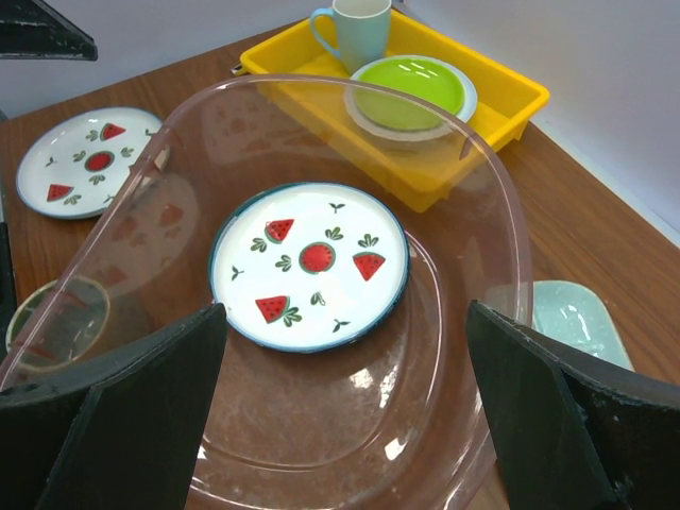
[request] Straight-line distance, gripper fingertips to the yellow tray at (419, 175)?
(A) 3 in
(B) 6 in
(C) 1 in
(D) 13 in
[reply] (D) 13 in
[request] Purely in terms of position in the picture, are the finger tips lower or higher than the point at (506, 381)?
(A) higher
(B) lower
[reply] (A) higher
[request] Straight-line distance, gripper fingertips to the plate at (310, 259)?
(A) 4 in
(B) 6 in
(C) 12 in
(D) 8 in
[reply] (C) 12 in
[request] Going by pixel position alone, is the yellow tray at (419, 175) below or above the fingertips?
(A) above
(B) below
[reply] (A) above
